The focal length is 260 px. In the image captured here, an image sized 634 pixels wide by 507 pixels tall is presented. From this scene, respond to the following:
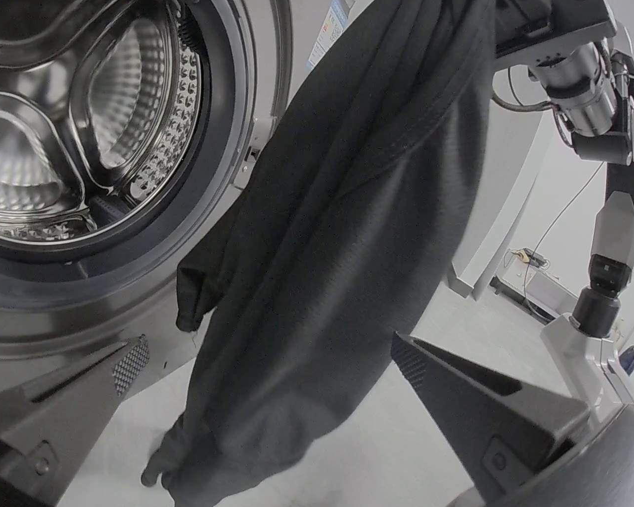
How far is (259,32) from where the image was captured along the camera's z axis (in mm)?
200

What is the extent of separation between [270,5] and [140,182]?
1.371ft

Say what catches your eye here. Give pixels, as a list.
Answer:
- cloth [344,226]

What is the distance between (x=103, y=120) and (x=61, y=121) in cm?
8.0

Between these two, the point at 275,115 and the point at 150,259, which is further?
the point at 275,115

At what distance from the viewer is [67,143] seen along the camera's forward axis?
27.8 centimetres

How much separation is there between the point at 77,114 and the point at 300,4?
1.273 ft

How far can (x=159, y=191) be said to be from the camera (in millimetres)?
293

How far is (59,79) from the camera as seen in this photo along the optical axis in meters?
0.20

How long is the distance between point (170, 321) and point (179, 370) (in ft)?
0.67

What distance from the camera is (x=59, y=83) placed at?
0.21 metres

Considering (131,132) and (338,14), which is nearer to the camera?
(338,14)

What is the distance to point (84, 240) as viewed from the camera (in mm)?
225

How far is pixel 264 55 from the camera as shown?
226 mm

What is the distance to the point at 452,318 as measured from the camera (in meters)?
1.43

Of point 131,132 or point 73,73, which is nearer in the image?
point 73,73

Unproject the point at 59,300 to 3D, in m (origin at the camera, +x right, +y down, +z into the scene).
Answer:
(-0.233, 0.056, 0.167)

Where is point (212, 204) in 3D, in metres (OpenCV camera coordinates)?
(-0.129, -0.060, 0.299)
